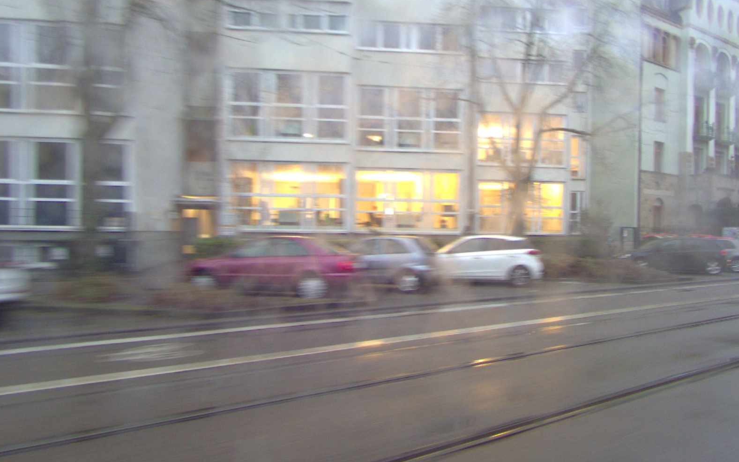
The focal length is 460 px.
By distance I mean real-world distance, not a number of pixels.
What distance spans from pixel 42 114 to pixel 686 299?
1927 centimetres

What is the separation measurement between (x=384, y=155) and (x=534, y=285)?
11.0m

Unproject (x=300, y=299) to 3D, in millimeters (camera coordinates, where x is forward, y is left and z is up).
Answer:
(9093, 1369, -1306)

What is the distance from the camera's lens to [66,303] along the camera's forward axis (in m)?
8.33

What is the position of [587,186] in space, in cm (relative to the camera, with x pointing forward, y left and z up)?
(3219, -1517, 293)

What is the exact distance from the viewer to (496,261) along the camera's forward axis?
13478mm

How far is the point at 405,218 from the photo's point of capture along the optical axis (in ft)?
72.7

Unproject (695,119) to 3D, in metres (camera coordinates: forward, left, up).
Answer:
(33.20, -23.36, 7.65)

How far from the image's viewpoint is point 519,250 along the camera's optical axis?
13.4 metres

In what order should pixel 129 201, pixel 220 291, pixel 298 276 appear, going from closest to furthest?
pixel 220 291 < pixel 298 276 < pixel 129 201

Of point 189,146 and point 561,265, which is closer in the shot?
point 561,265

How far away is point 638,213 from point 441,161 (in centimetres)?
1627

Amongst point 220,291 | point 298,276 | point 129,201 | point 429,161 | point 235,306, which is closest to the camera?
point 235,306

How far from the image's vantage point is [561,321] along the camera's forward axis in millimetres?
7871

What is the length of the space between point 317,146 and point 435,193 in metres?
8.71

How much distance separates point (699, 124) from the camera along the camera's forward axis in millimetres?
33405

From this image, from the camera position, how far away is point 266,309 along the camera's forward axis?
8283 millimetres

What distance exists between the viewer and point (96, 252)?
955cm

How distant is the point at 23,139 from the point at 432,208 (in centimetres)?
1851

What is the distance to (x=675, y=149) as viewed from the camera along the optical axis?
32.3 m

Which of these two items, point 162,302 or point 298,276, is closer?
point 162,302

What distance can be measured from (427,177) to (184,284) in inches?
587

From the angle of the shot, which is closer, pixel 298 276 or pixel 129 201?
pixel 298 276
